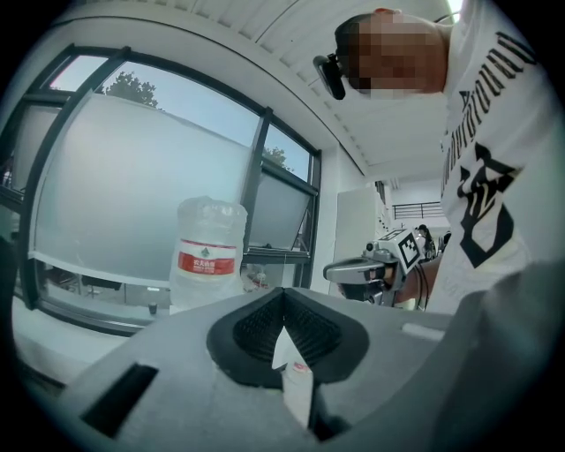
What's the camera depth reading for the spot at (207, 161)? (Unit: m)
Somewhere near 0.90 metres.
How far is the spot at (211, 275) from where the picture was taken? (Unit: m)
The spot at (211, 275) sits about 0.39 metres away.
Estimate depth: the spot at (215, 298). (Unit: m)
The spot at (215, 298) sits about 0.40 metres away.
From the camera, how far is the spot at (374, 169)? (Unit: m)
Roughly 2.29 metres.
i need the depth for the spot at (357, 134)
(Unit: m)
I'd say 1.66 metres.
